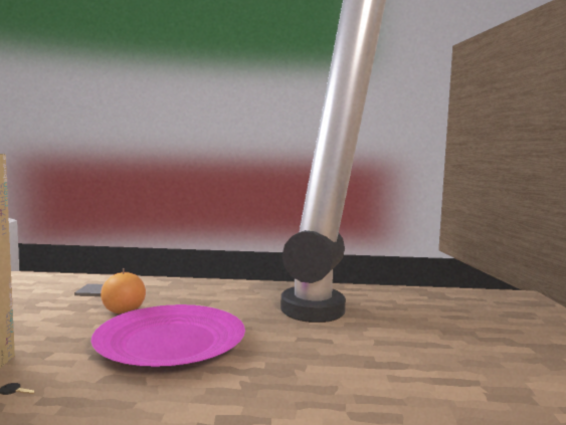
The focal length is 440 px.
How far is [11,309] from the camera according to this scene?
66.4 centimetres

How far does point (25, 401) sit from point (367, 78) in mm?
729

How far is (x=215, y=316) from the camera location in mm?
825

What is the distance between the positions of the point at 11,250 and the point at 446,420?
1748 mm

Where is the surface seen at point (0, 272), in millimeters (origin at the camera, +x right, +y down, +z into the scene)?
(-409, 87, 632)

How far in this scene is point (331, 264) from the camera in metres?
0.832

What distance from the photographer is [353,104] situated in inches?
31.77

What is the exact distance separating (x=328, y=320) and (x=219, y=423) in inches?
14.31

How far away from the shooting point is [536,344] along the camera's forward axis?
792 millimetres

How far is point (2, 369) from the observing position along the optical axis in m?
0.638

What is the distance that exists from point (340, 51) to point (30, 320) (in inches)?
29.82

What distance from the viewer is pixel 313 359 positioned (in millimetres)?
705

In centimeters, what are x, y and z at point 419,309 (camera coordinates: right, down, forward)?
(28.7, 20.4, 94.3)

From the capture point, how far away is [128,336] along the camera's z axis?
0.752 m
